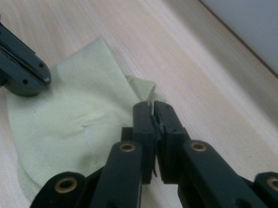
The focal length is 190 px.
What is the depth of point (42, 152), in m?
0.100
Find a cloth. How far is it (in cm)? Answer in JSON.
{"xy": [75, 117], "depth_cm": 10.8}
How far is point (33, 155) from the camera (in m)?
0.099
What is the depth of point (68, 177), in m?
0.056
